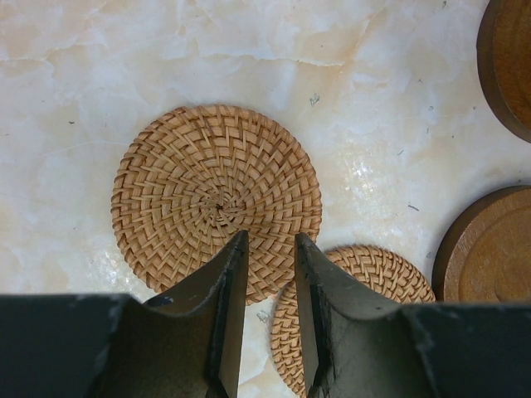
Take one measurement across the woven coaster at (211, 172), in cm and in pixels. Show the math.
Actual size ≈ 10.6 cm
Opposite edges: (114, 189), (320, 214)
Apparent size = √((320 - 114)² + (214 - 189)²) = 208 px
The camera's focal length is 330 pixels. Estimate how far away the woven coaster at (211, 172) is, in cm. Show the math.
Depth = focal length × actual size / apparent size = 330 × 10.6 / 208 = 16.8 cm
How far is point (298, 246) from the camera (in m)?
0.125
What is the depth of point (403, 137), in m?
0.178
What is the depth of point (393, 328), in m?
0.036
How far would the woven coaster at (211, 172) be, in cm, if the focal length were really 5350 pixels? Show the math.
Depth = focal length × actual size / apparent size = 5350 × 10.6 / 208 = 272.6 cm
